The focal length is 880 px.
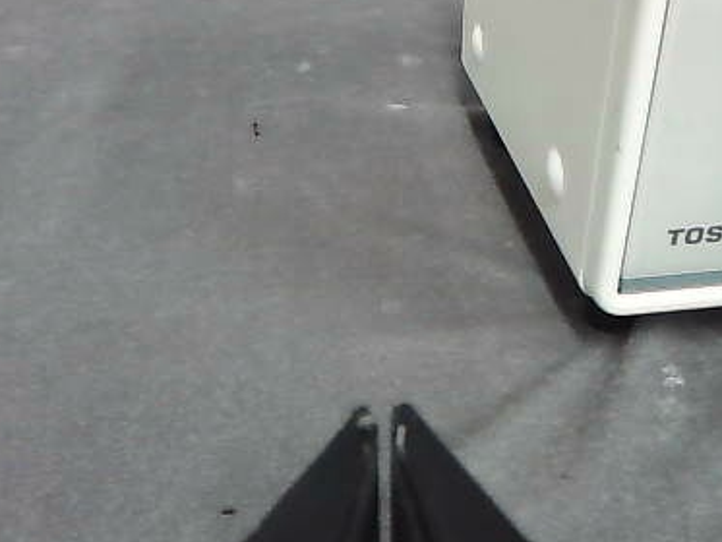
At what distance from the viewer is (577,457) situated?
0.268 metres

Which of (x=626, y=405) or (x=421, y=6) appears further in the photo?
(x=421, y=6)

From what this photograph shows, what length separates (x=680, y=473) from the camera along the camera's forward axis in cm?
26.2

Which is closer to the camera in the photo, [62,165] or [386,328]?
[386,328]

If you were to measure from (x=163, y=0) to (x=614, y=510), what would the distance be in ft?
1.581

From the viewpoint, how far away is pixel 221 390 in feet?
0.968

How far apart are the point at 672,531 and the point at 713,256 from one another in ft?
0.283

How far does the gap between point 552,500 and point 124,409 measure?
0.448ft

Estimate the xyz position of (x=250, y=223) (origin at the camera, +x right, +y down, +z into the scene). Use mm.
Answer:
(-47, -20, 376)

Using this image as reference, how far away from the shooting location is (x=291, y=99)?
475 mm

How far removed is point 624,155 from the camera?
0.822ft

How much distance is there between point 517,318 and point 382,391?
0.062 m

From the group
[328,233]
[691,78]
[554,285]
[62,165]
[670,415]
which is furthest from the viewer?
[62,165]

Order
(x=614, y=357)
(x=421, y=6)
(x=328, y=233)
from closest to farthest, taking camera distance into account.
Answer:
(x=614, y=357), (x=328, y=233), (x=421, y=6)

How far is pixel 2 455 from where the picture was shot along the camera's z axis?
27.4cm

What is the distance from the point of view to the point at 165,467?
26.8 cm

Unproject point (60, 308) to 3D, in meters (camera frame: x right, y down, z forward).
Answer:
(-0.111, 0.014, 0.331)

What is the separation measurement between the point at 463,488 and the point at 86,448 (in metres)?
0.208

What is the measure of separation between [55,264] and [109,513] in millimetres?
132

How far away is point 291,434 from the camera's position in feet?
0.913

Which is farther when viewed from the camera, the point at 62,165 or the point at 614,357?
the point at 62,165

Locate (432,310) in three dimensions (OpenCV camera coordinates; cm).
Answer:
(2.7, 1.5, 32.6)

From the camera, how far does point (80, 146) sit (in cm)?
43.5
